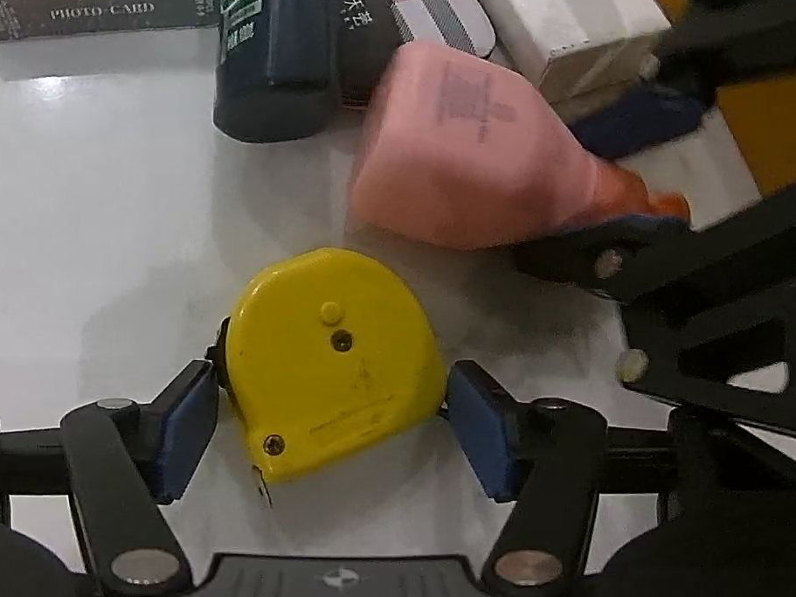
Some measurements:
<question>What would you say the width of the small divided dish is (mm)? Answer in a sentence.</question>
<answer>I'd need a view that shows the small divided dish, and this one doesn't.</answer>
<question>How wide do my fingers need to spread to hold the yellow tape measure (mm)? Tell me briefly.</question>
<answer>About 48 mm across.</answer>
